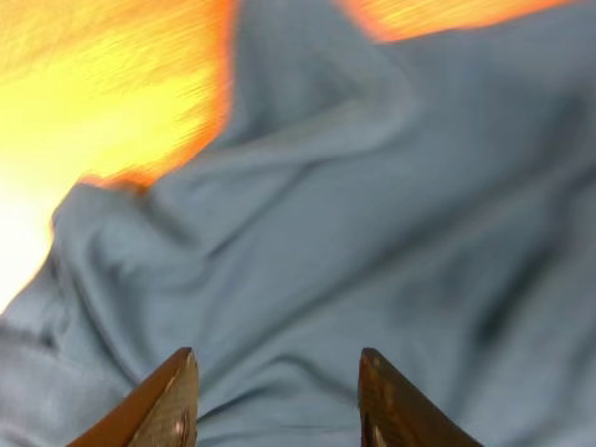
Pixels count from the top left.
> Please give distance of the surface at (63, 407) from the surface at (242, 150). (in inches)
Around 7.4 in.
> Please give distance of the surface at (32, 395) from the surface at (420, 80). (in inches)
Around 12.0 in.
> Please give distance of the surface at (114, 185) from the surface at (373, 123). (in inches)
Around 6.4 in.
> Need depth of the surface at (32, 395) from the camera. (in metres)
Around 0.230 m.
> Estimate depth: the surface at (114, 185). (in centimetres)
Around 23.9 cm.
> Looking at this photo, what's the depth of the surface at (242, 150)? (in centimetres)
Around 24.6 cm.
